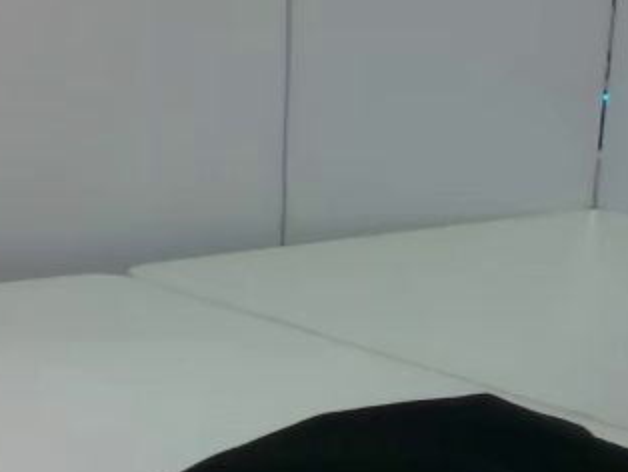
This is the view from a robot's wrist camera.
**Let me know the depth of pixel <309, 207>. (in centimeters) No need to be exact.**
Estimated at 106 cm.

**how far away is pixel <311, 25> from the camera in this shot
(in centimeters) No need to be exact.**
Close to 103 cm.

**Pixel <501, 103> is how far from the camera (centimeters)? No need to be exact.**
Maybe 117 cm.

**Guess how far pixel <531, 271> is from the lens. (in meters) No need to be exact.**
I'd estimate 0.95 m.

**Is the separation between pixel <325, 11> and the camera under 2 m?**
Yes

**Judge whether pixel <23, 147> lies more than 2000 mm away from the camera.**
No

